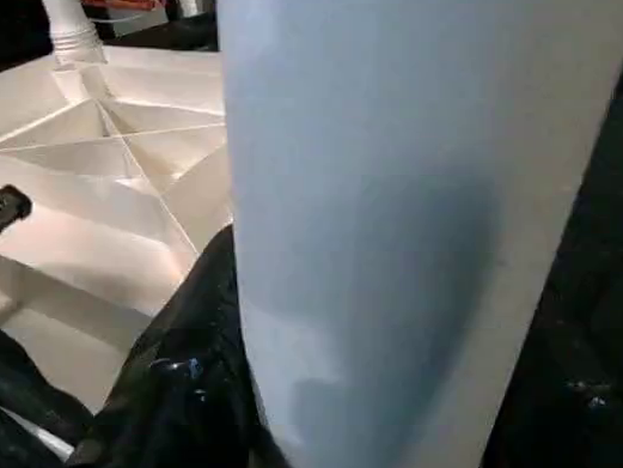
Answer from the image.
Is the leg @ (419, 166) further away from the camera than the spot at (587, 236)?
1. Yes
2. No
2. No
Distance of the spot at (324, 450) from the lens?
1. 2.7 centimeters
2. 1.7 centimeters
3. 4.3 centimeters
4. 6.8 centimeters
4. 6.8 centimeters
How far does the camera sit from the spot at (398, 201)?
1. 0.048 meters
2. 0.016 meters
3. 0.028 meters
1. 0.048 meters
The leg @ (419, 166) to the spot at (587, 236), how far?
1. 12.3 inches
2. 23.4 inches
1. 12.3 inches
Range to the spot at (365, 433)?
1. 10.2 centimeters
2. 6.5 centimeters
2. 6.5 centimeters
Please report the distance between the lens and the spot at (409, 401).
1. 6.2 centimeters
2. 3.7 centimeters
1. 6.2 centimeters
